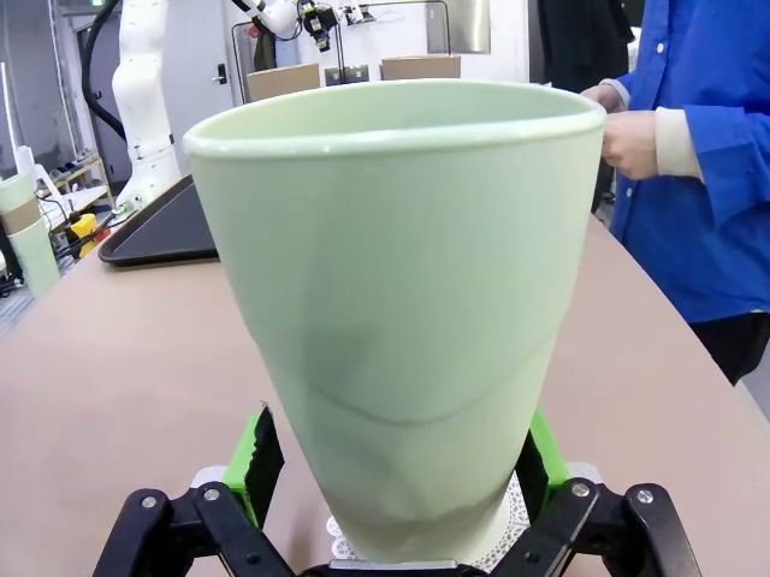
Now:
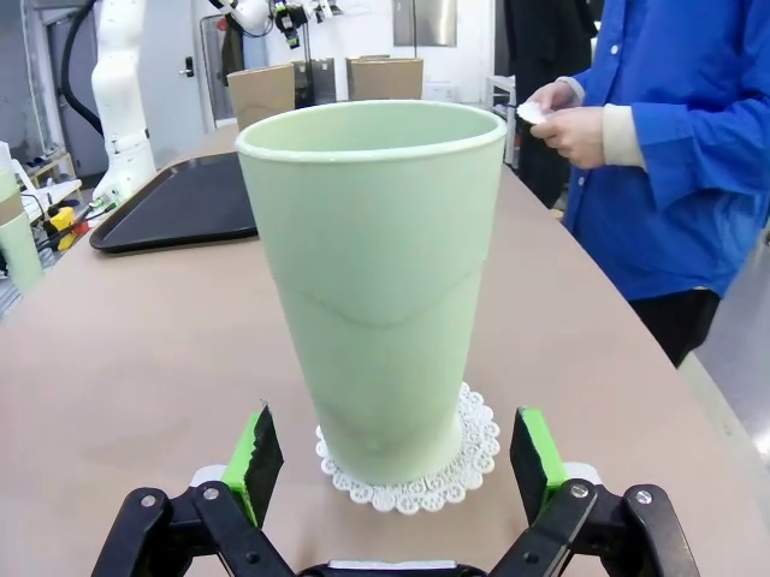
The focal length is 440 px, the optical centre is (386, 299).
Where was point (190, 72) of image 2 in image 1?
[223, 79]
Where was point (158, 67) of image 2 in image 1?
[190, 74]
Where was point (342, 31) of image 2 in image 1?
[375, 38]
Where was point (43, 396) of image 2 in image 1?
[33, 425]
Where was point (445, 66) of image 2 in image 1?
[480, 72]
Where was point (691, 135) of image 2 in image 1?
[751, 141]
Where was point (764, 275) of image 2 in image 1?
out of view
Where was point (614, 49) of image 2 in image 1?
[660, 48]
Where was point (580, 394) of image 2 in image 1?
[644, 451]
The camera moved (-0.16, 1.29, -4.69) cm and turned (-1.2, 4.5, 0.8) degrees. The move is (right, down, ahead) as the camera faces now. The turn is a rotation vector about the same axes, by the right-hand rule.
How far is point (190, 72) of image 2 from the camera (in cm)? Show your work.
In image 1: (223, 79)
Lens distortion: too large to triangulate
Depth by eye ≈ 342.4 cm
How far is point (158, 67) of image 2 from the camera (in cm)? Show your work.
In image 1: (190, 74)
Lens distortion: too large to triangulate
Depth by eye ≈ 335.1 cm
